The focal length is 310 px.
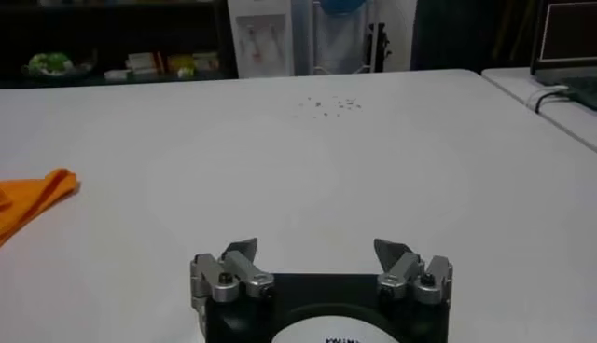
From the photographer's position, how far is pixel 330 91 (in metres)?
0.58

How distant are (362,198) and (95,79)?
1.95 metres

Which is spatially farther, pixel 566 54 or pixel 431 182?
pixel 566 54

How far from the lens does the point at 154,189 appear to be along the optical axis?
1.160ft

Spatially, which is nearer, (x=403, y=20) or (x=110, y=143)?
(x=110, y=143)

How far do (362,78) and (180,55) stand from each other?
1.56m

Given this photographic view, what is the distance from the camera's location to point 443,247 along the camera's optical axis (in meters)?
0.27

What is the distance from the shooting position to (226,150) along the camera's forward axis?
0.42 meters

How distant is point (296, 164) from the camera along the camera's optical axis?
1.259 ft

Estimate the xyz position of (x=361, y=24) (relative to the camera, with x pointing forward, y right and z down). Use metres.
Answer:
(1.839, 0.360, -0.896)

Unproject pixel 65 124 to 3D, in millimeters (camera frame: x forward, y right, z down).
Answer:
(510, -398, -81)

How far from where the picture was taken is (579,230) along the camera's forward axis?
27.8cm

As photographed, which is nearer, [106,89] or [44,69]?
[106,89]

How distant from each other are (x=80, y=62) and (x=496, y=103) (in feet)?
7.07

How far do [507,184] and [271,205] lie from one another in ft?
0.86

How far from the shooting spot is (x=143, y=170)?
0.39m

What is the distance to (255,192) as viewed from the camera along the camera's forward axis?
34.2 centimetres

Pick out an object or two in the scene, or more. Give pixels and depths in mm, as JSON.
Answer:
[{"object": "orange shirt", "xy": [33, 201], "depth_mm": 326}]
